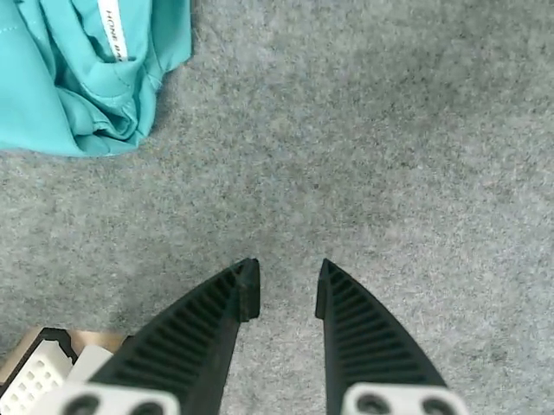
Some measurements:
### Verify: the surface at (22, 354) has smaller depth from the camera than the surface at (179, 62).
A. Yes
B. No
B

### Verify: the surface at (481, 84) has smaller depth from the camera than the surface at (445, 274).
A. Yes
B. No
A

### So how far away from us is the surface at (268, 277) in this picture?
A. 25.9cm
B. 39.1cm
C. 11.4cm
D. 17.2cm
A

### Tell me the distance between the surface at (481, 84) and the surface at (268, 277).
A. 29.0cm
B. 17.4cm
B

